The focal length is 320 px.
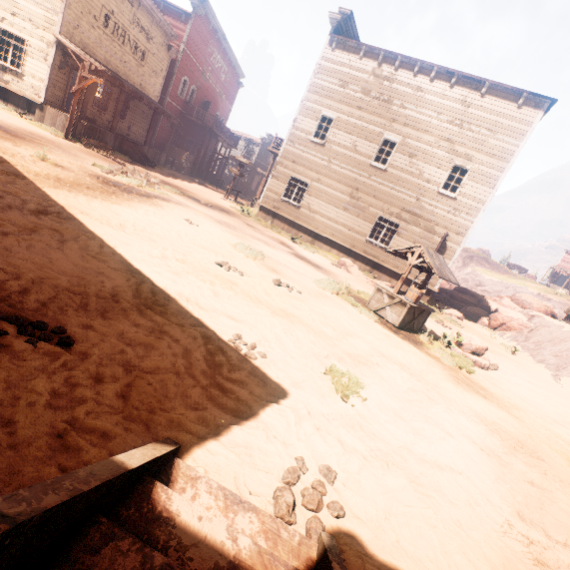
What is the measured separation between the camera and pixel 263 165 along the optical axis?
1859 inches

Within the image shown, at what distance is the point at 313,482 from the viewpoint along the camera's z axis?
2.37 meters

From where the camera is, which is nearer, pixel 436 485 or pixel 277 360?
pixel 436 485

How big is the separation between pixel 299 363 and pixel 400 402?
156 centimetres

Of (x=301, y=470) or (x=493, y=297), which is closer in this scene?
(x=301, y=470)

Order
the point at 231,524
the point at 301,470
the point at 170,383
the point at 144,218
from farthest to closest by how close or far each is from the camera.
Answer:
the point at 144,218, the point at 170,383, the point at 301,470, the point at 231,524

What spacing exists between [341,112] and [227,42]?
20613mm

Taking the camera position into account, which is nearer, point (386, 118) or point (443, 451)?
point (443, 451)

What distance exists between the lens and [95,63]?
15.8 m

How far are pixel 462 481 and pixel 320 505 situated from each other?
6.54ft

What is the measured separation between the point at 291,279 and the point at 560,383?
11.2 metres

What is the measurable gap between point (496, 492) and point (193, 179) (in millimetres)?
29718

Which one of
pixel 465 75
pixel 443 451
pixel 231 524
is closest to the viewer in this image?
pixel 231 524

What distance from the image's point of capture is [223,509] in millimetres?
1837

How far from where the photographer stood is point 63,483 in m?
1.05

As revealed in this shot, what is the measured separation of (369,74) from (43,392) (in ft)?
69.2

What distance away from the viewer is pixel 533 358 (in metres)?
14.2

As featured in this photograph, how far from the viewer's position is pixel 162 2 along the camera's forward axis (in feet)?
81.6

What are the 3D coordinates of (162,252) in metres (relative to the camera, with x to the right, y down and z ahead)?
(-2.26, -0.60, 5.95)

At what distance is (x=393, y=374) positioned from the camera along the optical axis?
5.20 metres

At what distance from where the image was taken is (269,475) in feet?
7.41

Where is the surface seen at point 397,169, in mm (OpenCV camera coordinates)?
(6257, -6391, 17682)

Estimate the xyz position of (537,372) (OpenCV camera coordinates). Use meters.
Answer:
(9.92, 3.45, 12.25)
